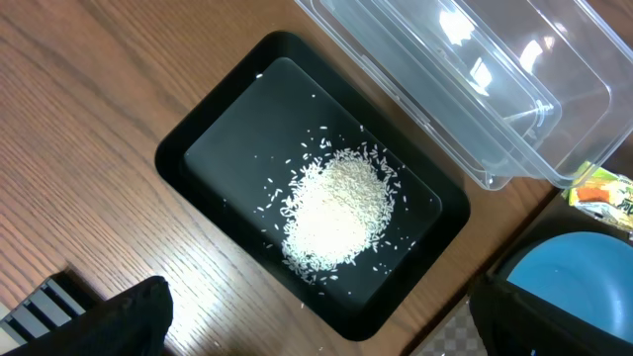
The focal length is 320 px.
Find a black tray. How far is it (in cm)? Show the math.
Pixel: (282, 97)
Opposite edges: (213, 91), (418, 278)
Apparent size = √((418 - 213)² + (278 - 91)²) = 277 px
Physical size ≈ 28.7 cm
Distance = focal length × physical size / apparent size = 320 × 28.7 / 277 = 33.2 cm
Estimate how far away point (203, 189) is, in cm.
33.6
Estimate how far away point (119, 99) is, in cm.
33.3
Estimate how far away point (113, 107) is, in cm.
33.2
